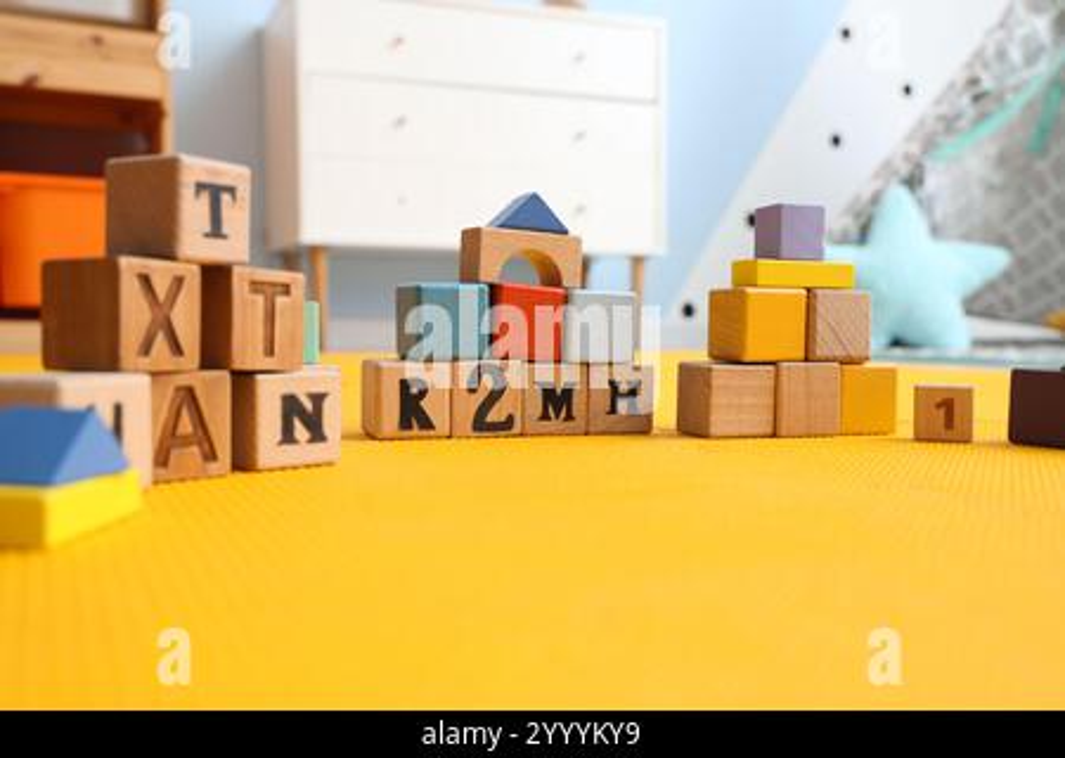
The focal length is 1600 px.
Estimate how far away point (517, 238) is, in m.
0.799
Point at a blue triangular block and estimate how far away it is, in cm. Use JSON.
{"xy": [528, 216], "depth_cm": 80.9}
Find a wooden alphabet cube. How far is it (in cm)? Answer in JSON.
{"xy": [121, 316], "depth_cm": 63.2}
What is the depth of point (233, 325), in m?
0.666
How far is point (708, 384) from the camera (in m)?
0.809
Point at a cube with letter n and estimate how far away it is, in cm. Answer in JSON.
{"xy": [287, 420], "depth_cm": 68.5}
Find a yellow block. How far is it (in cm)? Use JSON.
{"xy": [794, 273], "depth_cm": 82.3}
